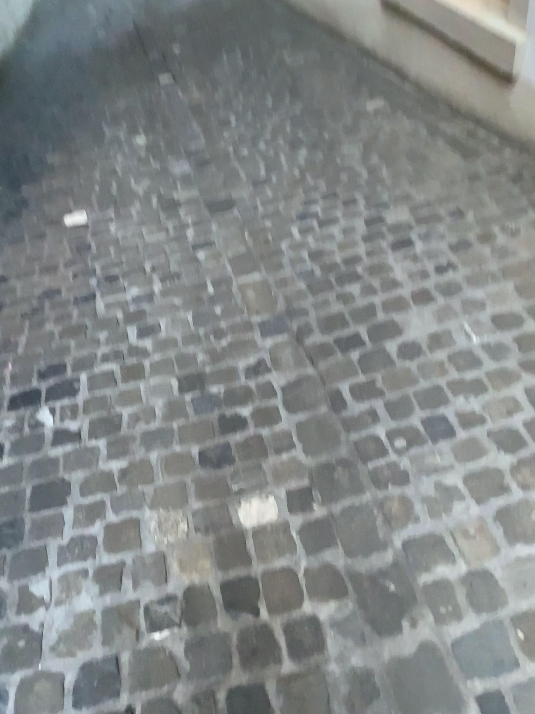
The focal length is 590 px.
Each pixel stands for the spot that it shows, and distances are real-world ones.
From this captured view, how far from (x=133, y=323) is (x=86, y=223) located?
93cm

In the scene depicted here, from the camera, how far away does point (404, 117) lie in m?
3.00

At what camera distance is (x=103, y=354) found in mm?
1969

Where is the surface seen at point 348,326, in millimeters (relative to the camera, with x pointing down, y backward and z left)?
(-74, -1885, -262)

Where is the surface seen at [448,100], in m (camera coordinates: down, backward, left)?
(-1.23, -2.93, -0.90)

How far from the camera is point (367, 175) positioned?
8.55 feet

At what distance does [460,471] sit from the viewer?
55.5 inches

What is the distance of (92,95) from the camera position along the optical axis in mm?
4414

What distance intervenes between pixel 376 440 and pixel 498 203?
1203 mm

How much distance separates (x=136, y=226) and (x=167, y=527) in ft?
5.34

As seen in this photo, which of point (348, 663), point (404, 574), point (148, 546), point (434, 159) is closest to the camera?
point (348, 663)

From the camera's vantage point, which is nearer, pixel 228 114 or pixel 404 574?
pixel 404 574

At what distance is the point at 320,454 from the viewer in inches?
60.1

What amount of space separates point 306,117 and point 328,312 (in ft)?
5.77

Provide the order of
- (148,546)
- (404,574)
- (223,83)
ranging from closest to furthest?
1. (404,574)
2. (148,546)
3. (223,83)

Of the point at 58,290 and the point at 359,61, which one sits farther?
the point at 359,61

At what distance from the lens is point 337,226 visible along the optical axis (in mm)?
2342

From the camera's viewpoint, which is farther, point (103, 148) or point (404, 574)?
point (103, 148)

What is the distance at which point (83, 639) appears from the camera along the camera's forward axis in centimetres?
123

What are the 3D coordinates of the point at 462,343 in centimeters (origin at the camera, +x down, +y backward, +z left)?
(-2, -172, -57)

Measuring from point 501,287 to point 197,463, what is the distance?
42.7 inches

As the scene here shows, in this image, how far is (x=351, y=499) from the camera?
141cm

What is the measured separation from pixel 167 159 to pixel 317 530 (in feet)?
8.04
